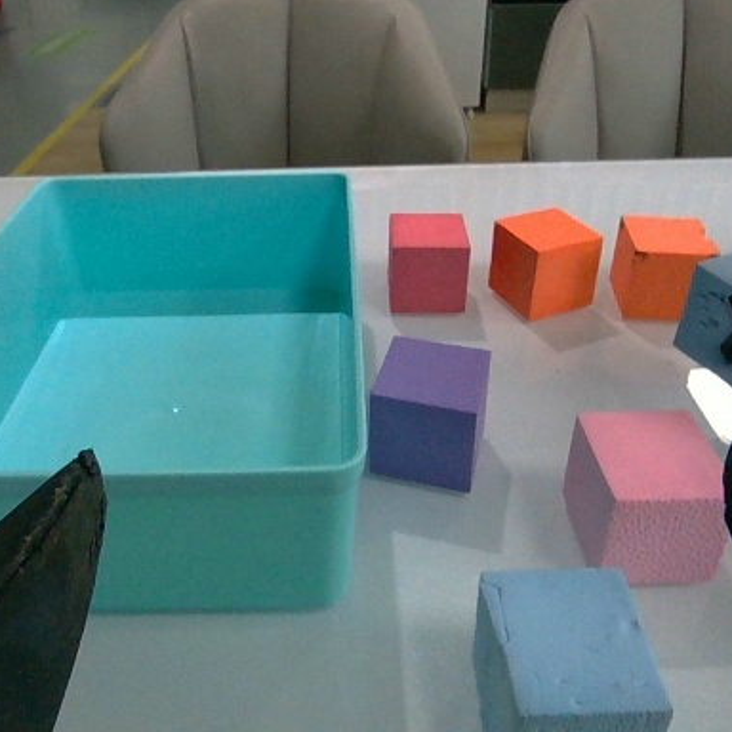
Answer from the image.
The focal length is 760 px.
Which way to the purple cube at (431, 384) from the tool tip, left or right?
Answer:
right
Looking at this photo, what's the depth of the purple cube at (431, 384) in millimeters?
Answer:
416 millimeters
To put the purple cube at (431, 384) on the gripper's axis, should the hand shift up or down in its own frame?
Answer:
down
